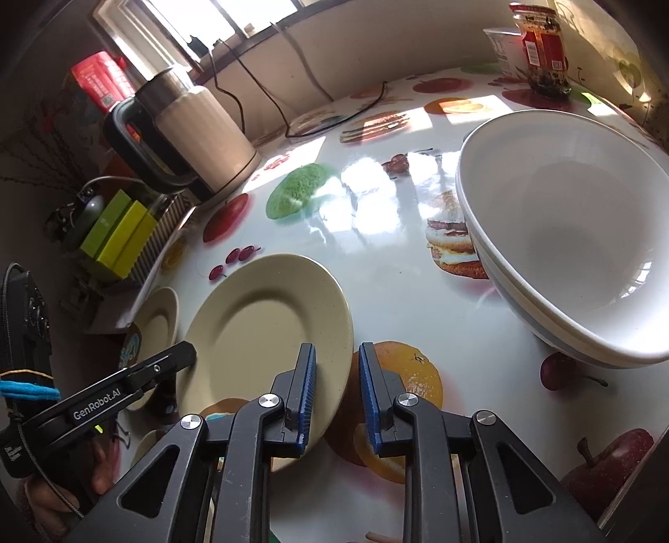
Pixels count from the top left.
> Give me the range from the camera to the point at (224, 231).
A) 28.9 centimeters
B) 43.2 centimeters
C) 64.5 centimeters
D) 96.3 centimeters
A
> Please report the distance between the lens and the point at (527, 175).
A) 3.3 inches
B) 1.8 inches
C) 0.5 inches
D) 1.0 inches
A
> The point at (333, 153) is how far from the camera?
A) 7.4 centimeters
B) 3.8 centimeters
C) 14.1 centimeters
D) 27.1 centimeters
D
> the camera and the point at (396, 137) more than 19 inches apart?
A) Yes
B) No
B
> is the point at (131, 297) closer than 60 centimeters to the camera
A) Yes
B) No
A
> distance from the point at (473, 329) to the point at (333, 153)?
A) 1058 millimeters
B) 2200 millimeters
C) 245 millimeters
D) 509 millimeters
C
